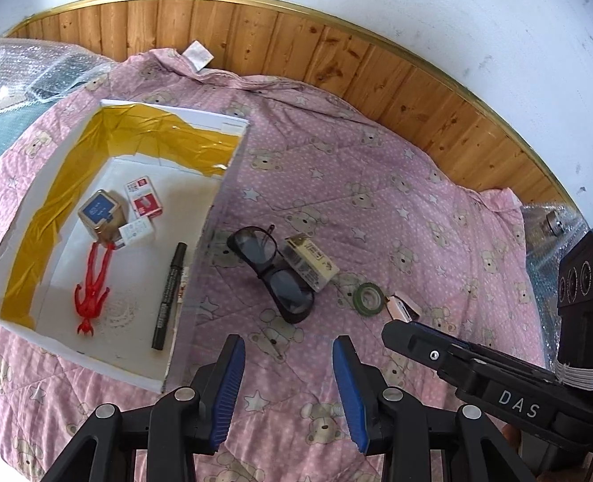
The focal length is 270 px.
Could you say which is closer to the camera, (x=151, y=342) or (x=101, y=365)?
(x=101, y=365)

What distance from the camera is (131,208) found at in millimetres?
334

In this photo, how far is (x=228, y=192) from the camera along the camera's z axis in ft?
1.054

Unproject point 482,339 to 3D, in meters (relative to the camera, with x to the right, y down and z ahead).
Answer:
(0.359, 0.176, 0.409)

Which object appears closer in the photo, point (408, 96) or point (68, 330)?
point (68, 330)

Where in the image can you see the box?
(208, 232)

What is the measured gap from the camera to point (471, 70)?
0.386 meters

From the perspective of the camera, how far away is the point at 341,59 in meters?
0.458

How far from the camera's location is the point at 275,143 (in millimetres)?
481

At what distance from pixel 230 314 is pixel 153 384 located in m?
0.161

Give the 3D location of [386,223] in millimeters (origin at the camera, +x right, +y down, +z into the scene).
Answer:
(160, -33, 466)

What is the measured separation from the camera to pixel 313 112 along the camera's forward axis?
21.51 inches

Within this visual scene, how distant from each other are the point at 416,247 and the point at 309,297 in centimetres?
24.2

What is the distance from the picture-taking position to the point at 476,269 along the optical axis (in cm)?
48.8

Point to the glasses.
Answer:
(273, 277)

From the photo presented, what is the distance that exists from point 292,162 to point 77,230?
36.9 centimetres

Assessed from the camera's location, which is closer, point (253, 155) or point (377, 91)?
point (253, 155)

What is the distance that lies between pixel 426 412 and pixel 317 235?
1.144ft

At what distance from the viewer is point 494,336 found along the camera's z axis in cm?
42.2
